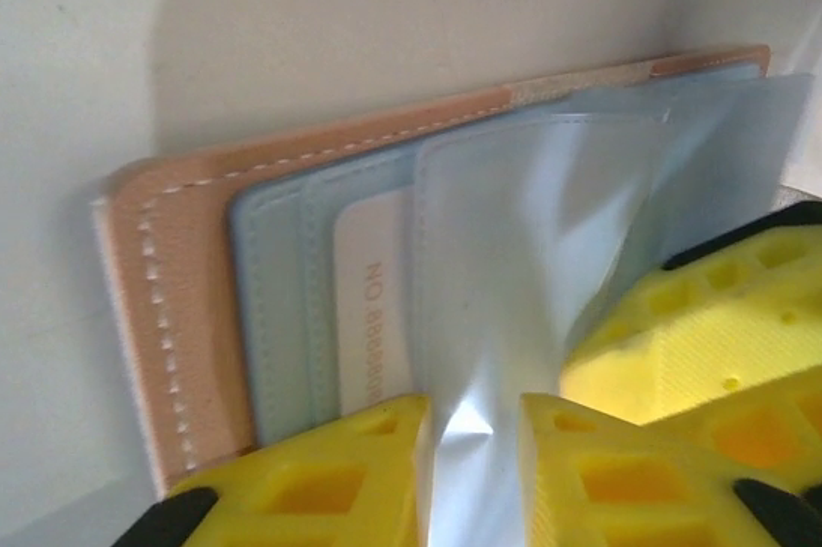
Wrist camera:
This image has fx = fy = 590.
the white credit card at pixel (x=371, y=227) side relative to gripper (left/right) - Left
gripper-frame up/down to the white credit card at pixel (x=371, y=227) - Up: 1.3 inches
